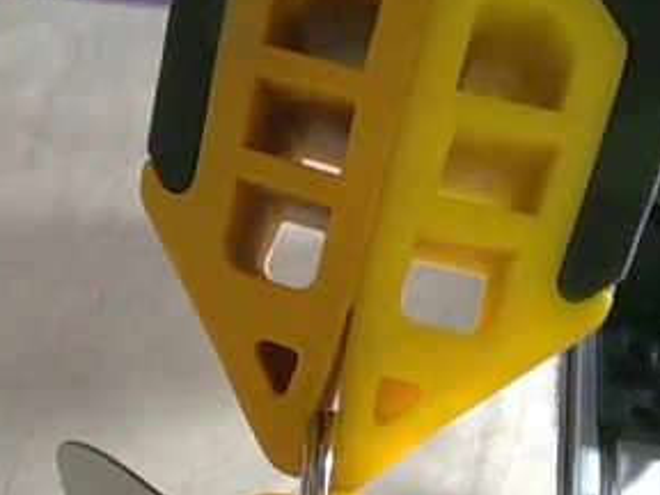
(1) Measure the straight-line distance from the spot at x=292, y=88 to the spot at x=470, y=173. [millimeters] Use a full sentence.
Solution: The Euclidean distance from the spot at x=292, y=88 to the spot at x=470, y=173 measures 21 mm.
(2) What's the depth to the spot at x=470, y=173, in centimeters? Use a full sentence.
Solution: The spot at x=470, y=173 is at a depth of 9.5 cm.
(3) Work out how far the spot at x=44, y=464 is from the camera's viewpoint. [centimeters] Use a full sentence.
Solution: Along the camera's viewing axis, the spot at x=44, y=464 is 41.8 cm out.
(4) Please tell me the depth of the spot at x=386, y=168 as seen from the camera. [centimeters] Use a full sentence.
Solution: From the viewpoint of this photo, the spot at x=386, y=168 is 9.0 cm away.
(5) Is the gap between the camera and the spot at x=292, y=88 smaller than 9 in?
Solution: Yes.
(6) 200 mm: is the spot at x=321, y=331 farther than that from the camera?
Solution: No.
